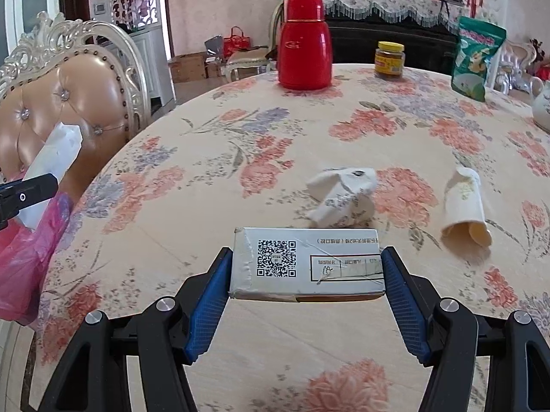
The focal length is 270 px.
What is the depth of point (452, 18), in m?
1.944
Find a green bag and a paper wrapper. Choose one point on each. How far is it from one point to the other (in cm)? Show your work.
Green bag: pixel (481, 40), depth: about 55.7 cm
Paper wrapper: pixel (343, 192), depth: about 24.8 cm
Difference across the image: about 63.8 cm
Depth difference = 55.7 - 24.8 = 30.9 cm
Distance = sqrt(difference across the image^2 + depth difference^2) = sqrt(63.8^2 + 30.9^2) = 70.9 cm
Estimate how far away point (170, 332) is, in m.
0.060
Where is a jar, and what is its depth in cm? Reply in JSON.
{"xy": [390, 55], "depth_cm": 67.5}
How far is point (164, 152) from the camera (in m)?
0.390
